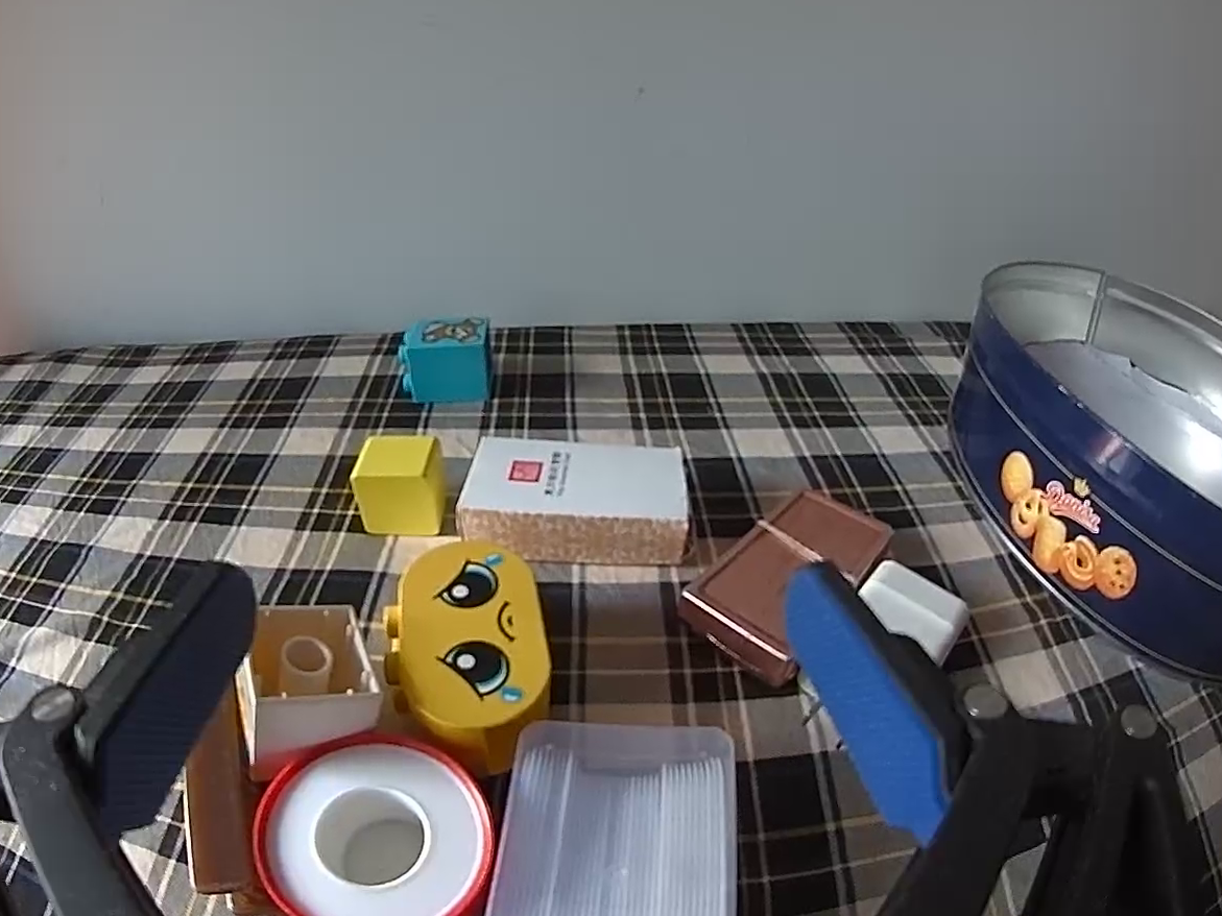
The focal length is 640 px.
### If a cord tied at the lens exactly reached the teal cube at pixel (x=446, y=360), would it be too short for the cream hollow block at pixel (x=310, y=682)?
no

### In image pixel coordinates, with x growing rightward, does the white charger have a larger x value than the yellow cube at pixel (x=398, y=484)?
yes

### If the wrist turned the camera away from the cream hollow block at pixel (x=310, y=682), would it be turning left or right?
right

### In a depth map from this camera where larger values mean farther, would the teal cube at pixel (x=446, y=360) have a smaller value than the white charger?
no

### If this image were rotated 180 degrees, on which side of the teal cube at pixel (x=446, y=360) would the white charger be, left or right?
left

